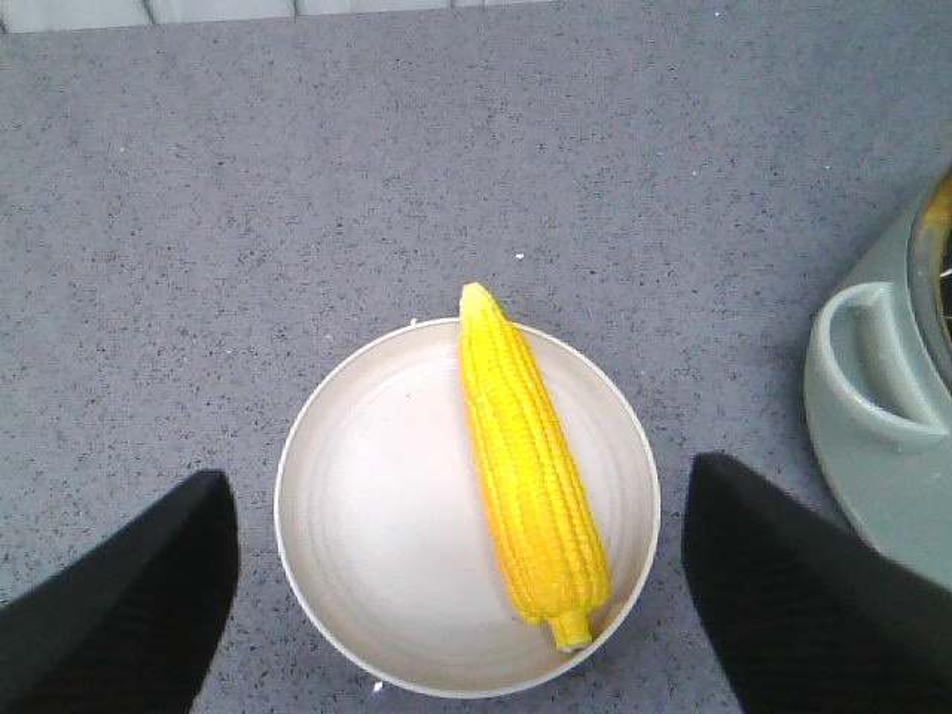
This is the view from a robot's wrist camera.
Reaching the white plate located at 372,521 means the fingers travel 0.042 metres to the left, 0.166 metres down and 0.223 metres forward.
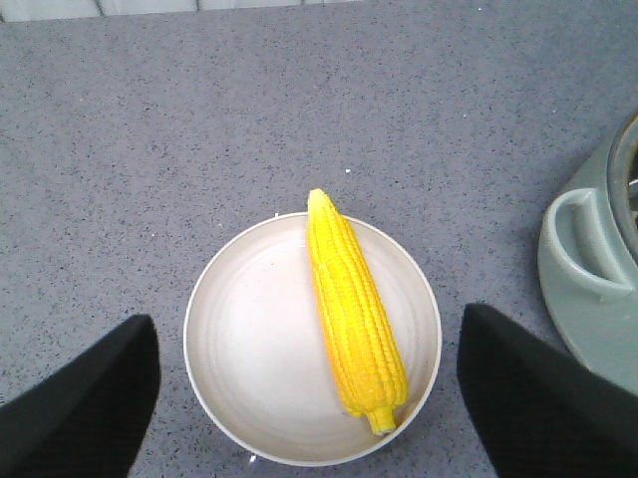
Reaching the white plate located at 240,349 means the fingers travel 0.049 metres to the left, 0.167 metres down and 0.223 metres forward.
